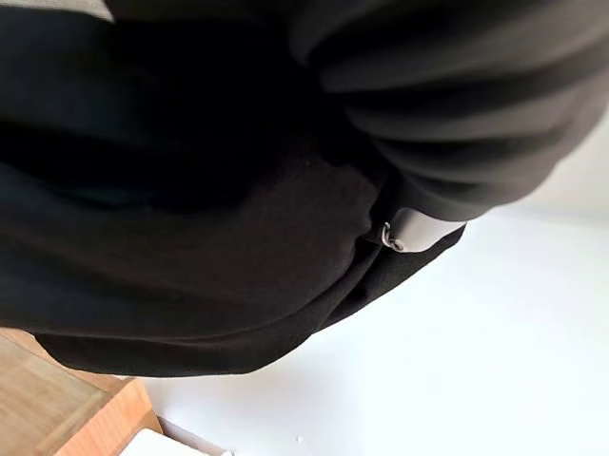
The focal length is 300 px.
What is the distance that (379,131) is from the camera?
0.259ft

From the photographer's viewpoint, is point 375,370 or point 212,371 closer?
point 212,371

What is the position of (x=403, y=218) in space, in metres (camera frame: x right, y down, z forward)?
(0.032, -0.009, 0.102)

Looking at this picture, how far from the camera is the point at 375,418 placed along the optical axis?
66.8 cm

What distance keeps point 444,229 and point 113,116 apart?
0.109 meters

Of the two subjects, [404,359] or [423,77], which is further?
[404,359]

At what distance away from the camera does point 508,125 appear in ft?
0.220

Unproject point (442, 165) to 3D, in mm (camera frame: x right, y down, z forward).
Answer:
(35, -21, 80)

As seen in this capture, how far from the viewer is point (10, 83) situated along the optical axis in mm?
77

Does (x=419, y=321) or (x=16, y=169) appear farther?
(x=419, y=321)

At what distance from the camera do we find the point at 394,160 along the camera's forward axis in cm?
8.6

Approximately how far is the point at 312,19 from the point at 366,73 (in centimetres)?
1.5

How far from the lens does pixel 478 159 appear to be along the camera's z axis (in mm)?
76

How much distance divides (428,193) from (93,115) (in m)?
0.101

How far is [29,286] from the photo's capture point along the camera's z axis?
9.7 cm

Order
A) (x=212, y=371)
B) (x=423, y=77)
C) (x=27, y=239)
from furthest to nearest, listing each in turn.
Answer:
(x=212, y=371) → (x=27, y=239) → (x=423, y=77)

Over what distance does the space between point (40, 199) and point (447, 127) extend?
0.110 metres

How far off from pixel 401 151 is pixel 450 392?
0.689m

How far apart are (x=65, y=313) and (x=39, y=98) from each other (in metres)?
0.068

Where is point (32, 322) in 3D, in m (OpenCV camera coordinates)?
(-0.095, 0.027, 0.101)

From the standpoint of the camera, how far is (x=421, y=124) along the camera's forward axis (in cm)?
7.1

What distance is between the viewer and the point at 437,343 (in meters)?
0.656

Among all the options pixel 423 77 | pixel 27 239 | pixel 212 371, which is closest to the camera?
pixel 423 77
